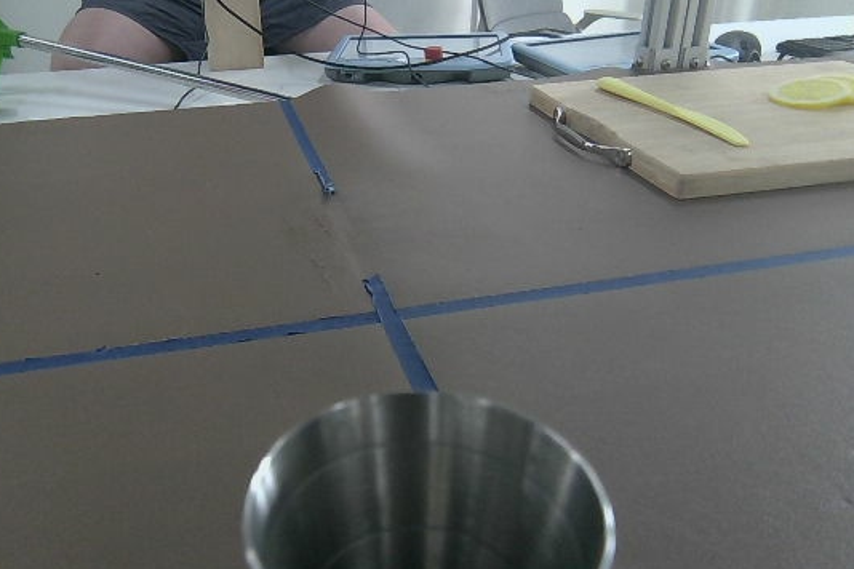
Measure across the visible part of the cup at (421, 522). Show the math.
Actual size ≈ 8.1 cm
Opposite edges: (243, 522), (613, 522)
Apparent size = 613 − 243 = 370 px
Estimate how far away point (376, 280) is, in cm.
39.2
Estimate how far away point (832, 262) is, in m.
0.396
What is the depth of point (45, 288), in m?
0.395
